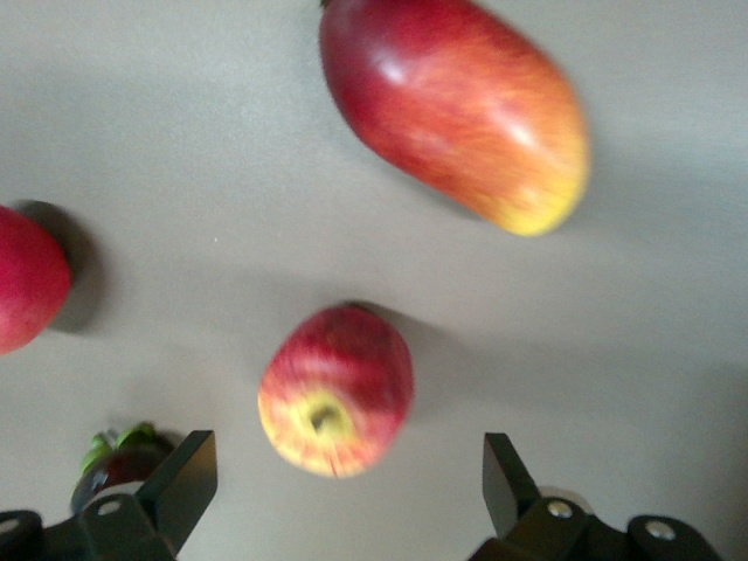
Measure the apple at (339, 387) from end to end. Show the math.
Real size ~ 7.7 cm
Endpoints: (294, 465), (381, 317)
Apparent size = sqrt((381 - 294)**2 + (465 - 317)**2) = 172 px
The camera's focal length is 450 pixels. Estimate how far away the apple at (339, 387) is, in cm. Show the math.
Depth = focal length * real size / apparent size = 450 * 7.7 / 172 = 20.1 cm
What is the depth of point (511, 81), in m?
0.151
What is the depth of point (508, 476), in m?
0.122
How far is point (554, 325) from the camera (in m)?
0.226
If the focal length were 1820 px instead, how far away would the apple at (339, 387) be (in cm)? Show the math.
Depth = focal length * real size / apparent size = 1820 * 7.7 / 172 = 81.5 cm
